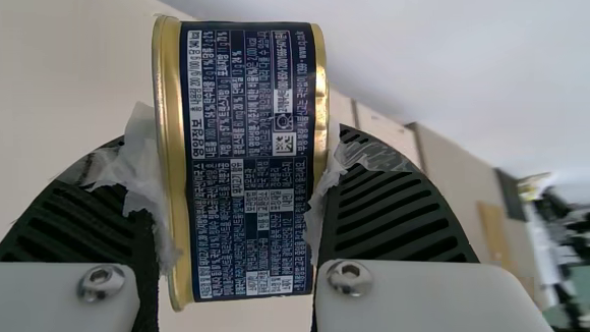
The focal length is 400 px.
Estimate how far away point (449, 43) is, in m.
0.717
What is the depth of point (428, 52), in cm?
74.5
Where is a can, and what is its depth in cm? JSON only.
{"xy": [248, 162], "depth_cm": 10.9}
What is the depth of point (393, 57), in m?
0.757
